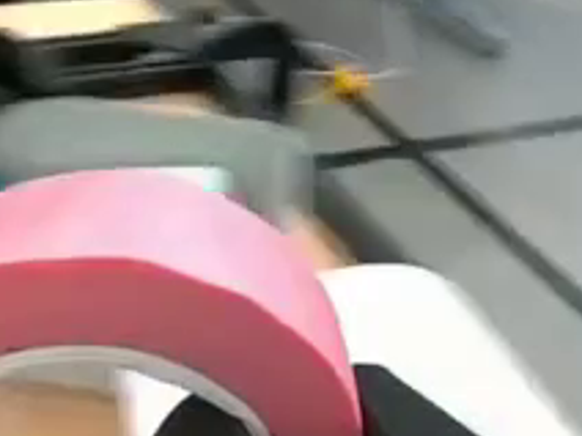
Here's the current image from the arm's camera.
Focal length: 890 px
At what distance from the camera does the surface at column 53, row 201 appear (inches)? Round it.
4 in
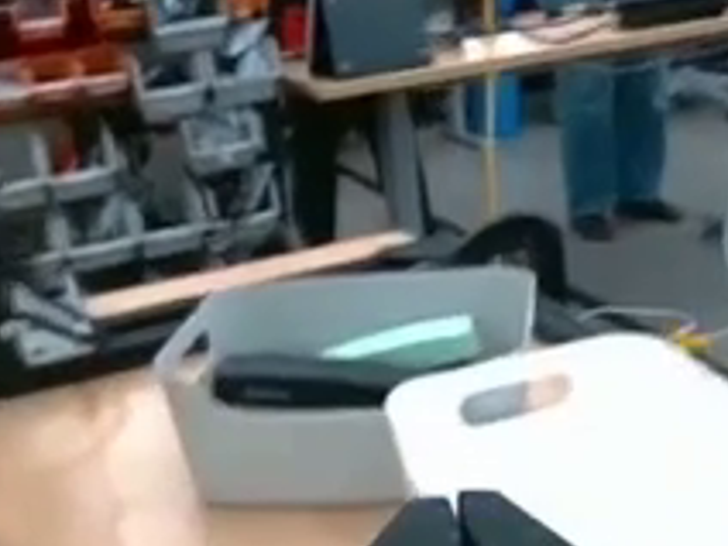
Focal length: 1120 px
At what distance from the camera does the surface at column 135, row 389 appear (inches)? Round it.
30 in
